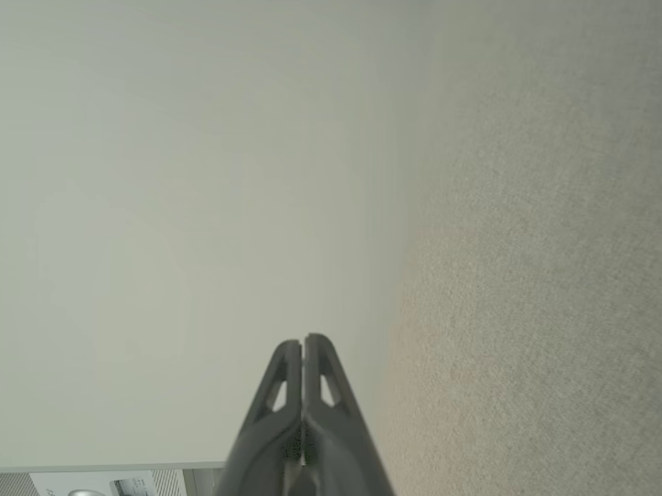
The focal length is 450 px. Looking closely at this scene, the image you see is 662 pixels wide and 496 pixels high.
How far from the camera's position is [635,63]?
0.583 feet

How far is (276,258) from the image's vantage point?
0.800 meters

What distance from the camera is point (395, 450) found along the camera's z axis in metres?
0.442

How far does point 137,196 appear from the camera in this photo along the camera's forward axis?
2.387 feet

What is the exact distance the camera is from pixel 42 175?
0.688 m

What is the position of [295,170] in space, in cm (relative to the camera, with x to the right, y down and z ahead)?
(-5.9, -12.5, 75.2)

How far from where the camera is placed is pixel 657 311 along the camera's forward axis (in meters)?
0.159

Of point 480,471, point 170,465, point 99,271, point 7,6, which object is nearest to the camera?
point 480,471

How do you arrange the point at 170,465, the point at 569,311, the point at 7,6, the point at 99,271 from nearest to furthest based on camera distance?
the point at 569,311 → the point at 7,6 → the point at 99,271 → the point at 170,465

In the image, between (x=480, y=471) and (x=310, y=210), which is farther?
(x=310, y=210)

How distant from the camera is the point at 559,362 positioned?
203mm

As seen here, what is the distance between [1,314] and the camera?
752 millimetres

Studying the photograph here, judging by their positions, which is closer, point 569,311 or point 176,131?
point 569,311

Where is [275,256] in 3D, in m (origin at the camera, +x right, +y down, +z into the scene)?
(-0.099, 0.015, 0.798)

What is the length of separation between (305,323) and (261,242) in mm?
184

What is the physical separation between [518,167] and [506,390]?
0.119 meters

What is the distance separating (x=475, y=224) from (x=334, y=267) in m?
0.540

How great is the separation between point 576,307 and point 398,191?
59.4 cm

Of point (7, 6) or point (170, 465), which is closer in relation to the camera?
point (7, 6)

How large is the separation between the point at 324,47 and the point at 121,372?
67.5 cm

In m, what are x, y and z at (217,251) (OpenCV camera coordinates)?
(-0.200, 0.007, 0.781)

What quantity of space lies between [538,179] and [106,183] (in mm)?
669

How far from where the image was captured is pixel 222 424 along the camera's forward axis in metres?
0.906
